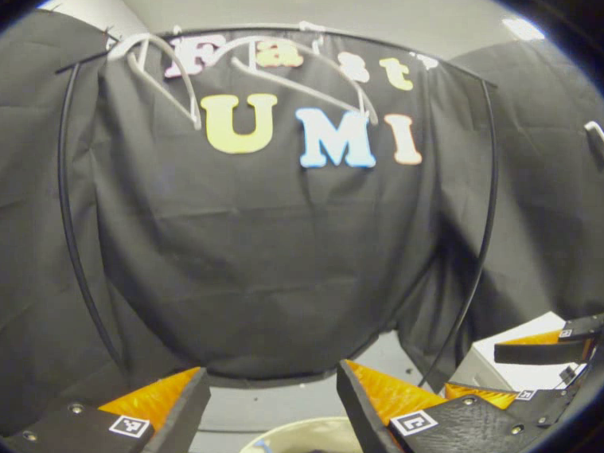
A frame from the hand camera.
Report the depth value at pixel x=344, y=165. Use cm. 107.0 centimeters
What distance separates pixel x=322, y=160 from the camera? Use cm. 105.0 centimeters
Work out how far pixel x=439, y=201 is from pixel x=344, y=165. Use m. 0.571 meters
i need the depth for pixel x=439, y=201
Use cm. 119.3 centimeters
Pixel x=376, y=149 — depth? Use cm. 111.5 centimeters
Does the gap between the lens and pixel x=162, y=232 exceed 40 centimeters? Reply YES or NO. YES
